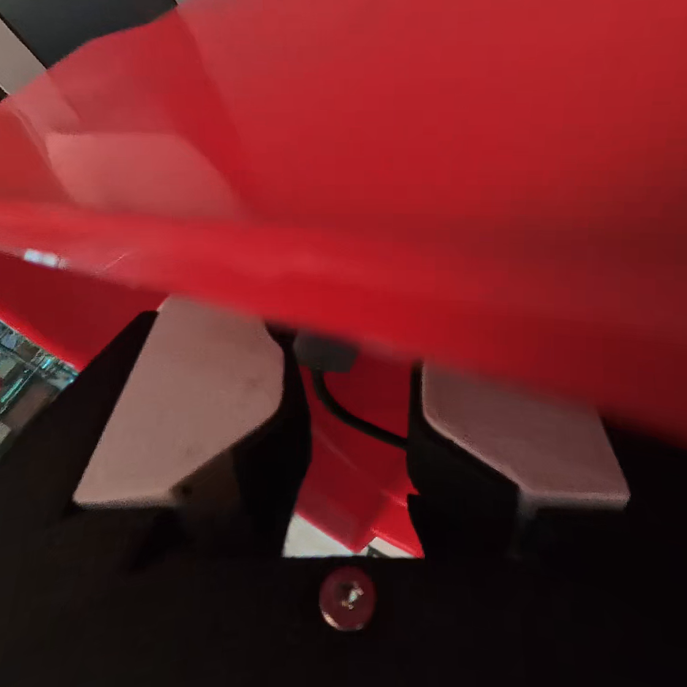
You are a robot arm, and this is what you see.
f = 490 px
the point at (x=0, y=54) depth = 22.9 cm
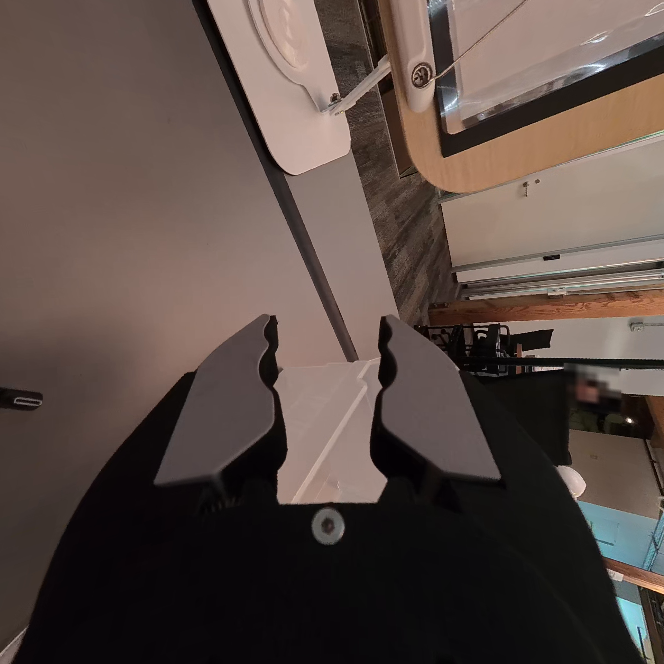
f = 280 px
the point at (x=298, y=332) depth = 28.0 cm
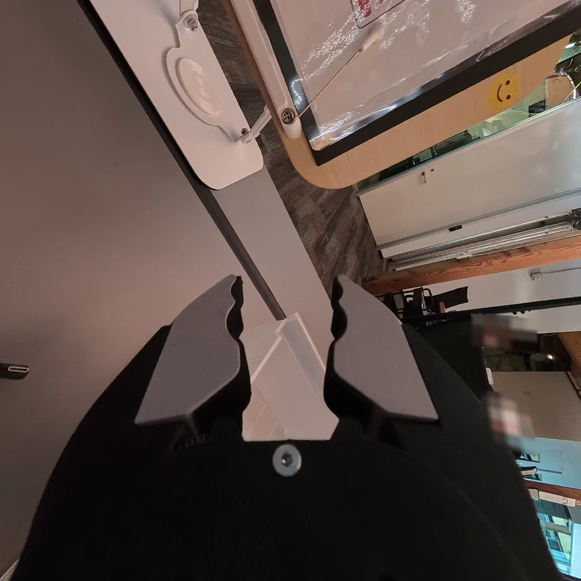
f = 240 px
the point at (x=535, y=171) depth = 288.9 cm
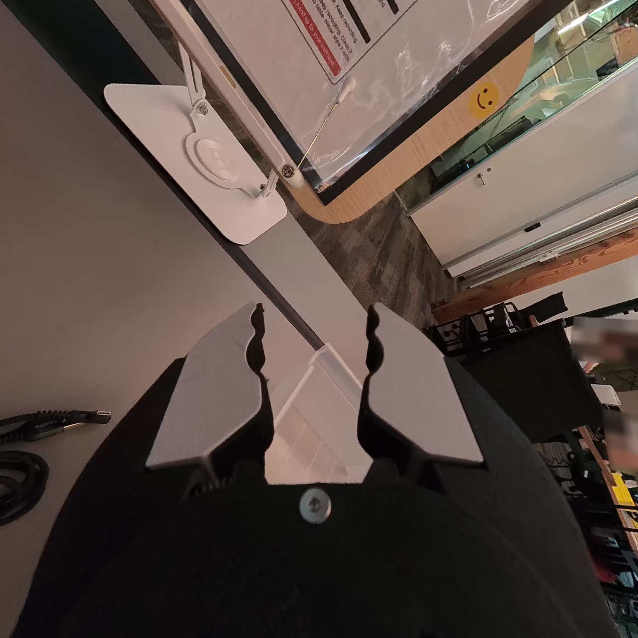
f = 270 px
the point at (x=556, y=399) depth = 75.4 cm
